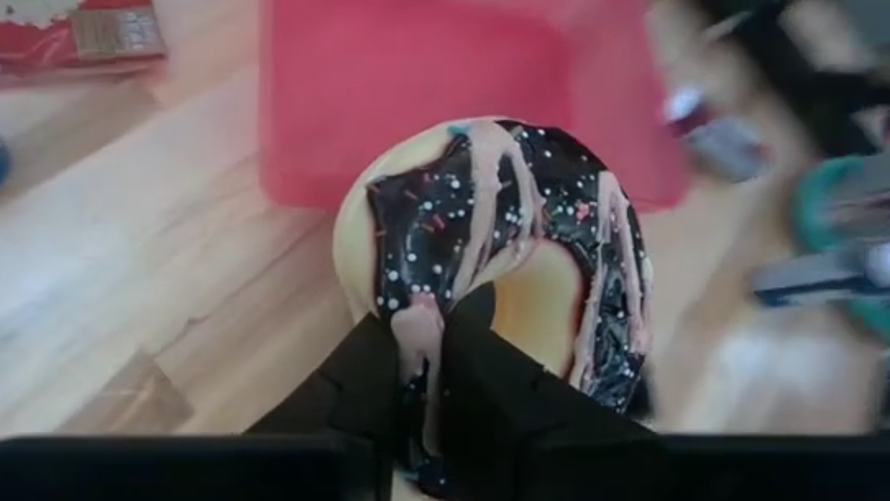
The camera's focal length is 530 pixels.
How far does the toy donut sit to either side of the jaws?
Should be 1.2cm right.
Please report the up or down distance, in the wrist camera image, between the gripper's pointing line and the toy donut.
Go 2.6cm up.
